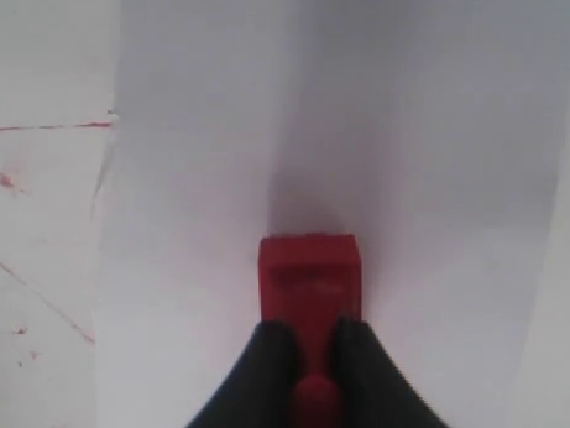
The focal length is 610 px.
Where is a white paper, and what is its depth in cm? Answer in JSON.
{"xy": [364, 85], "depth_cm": 14.1}
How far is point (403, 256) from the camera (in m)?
0.154
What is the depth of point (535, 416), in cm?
16.8
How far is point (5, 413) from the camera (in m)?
0.172
